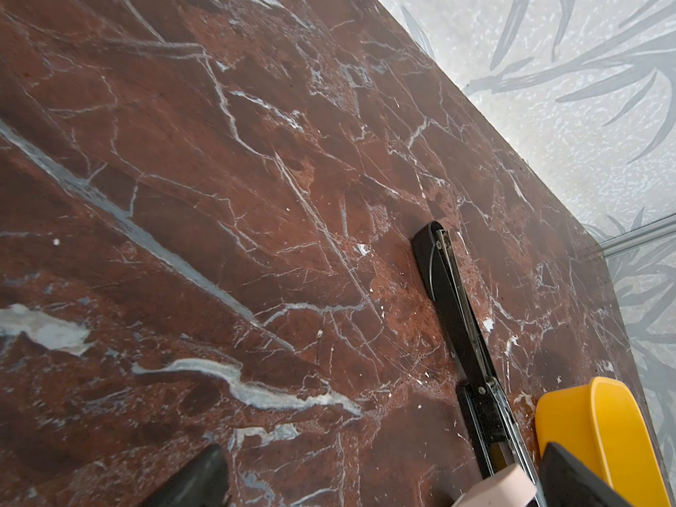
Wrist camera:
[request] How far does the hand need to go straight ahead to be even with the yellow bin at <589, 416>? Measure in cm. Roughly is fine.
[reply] about 15 cm
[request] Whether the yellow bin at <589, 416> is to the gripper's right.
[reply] yes
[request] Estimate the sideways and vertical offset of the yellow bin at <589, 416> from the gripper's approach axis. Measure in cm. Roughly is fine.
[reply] right by 19 cm, then down by 15 cm
